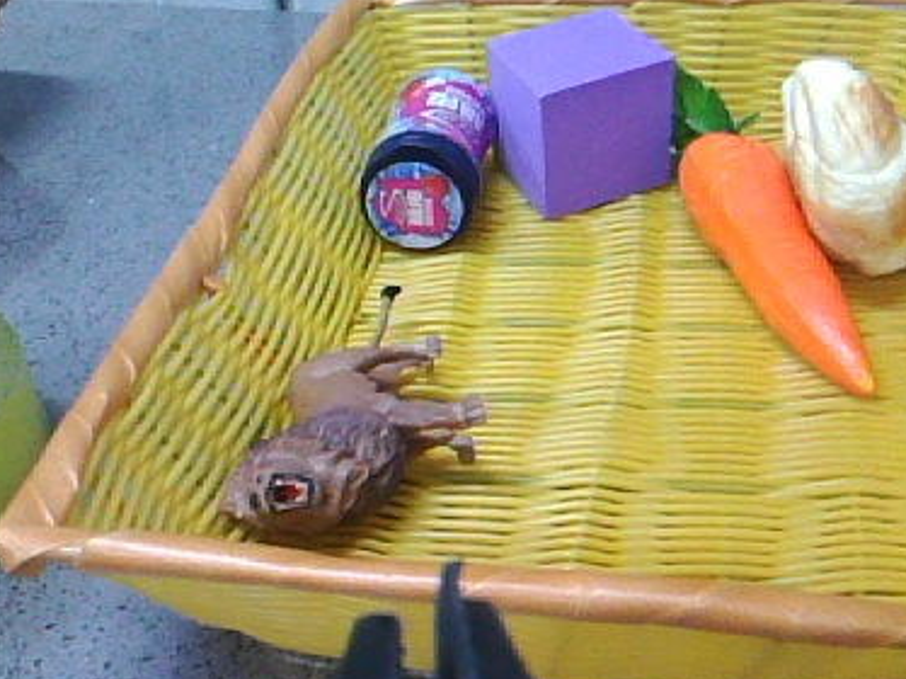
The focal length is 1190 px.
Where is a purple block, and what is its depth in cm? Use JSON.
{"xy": [585, 76], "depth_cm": 47.7}
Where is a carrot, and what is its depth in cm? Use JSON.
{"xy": [778, 258], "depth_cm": 42.8}
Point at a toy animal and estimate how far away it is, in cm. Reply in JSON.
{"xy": [345, 452], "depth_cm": 33.9}
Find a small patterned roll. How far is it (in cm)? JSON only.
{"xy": [432, 161], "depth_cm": 46.7}
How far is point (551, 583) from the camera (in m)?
0.26
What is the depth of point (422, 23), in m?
0.56
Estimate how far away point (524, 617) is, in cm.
26.7
